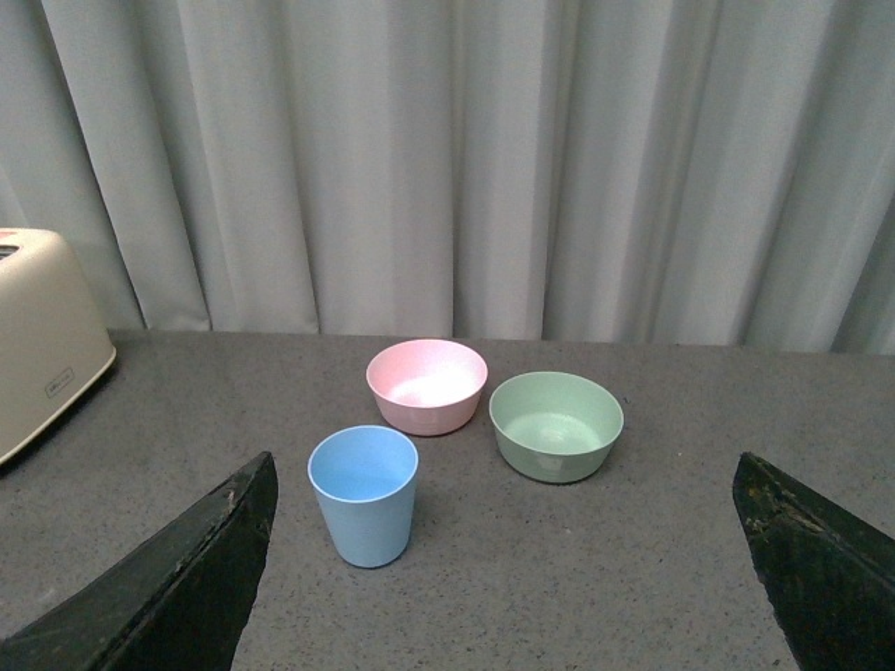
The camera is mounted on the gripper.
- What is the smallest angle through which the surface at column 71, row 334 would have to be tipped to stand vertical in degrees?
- 0°.
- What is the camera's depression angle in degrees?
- 30°.
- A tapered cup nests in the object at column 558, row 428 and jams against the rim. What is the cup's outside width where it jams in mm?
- 111 millimetres.
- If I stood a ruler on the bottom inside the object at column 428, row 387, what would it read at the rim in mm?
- 45 millimetres.
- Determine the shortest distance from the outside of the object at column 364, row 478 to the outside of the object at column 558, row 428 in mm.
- 88 millimetres.
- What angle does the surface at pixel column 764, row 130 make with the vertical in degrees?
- 3°.
